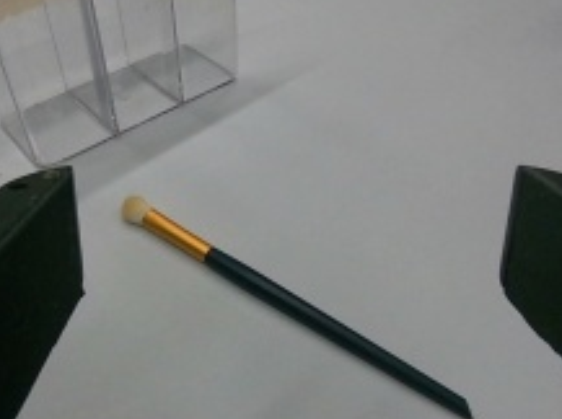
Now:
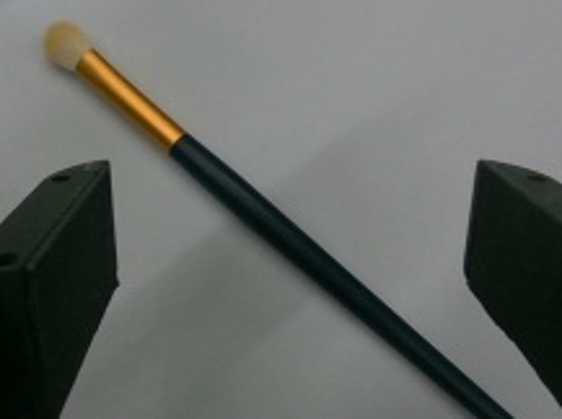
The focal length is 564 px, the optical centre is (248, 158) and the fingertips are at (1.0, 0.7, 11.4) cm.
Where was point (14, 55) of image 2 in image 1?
[102, 219]
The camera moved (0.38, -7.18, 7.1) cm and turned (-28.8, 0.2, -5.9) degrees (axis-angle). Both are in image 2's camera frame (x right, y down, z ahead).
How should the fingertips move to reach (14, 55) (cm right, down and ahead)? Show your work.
In image 1: (102, 219)
Lens distortion: small
With the camera's turn undone = (102, 219) rotated by (28.8, -0.2, 5.9) degrees = (97, -94)
Parallax in y = -94 − 55 = -149 px
Pixels from centre = -94 − 158 = -252 px
Depth = (focal length × move down − pixels from centre × move ahead) / parallax = (564 × (-7.18) − (-252) × 7.1) / (-149) = (-4049.52 − (-1789.2)) / (-149) = -2260.32 / (-149) = 15.2 cm
Right of the camera = (x − centre x) × depth / focal length = (14 − 248) × 15.2 / 564 = -6.3 cm
Down from the camera = (y − centre y) × depth / focal length = (55 − 158) × 15.2 / 564 = -2.8 cm
From the fingertips = (right, down, depth) − fingertips = (-6.3, -2.8, 15.2) − (1.0, 0.7, 11.4) = (-7.3, -3.5, 3.8) cm
Would closing now pinch that exact spot? no
